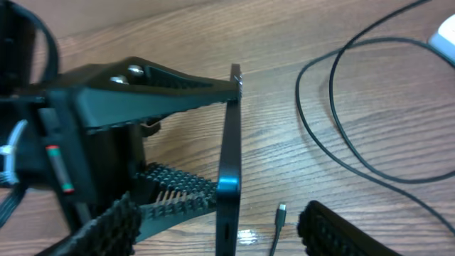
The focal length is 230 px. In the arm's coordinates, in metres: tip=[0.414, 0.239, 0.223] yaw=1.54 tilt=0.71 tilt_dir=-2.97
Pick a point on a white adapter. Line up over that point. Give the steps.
White adapter: at (441, 41)
Going straight down, the gripper lands at: (224, 211)
Gap right in the picture ≈ 0.254 m
Gap up in the picture ≈ 0.201 m
Picture right, in the arm's axes = (cos(yaw), sin(yaw)) = (cos(1.54), sin(1.54)) = (0.031, 1.000)
Picture up, in the arm's axes = (-sin(yaw), cos(yaw)) = (-1.000, 0.031)
Move = gap right · picture right + gap up · picture up = 0.254 · (0.031, 1.000) + 0.201 · (-1.000, 0.031) = (-0.193, 0.260) m
New position = tip + move = (0.414, 0.239) + (-0.193, 0.260) = (0.221, 0.499) m
Length of the move = √((-0.193)² + 0.260²) = 0.324 m
Lined up already (within 0.02 m)? 0.324 ≥ 0.02, so no
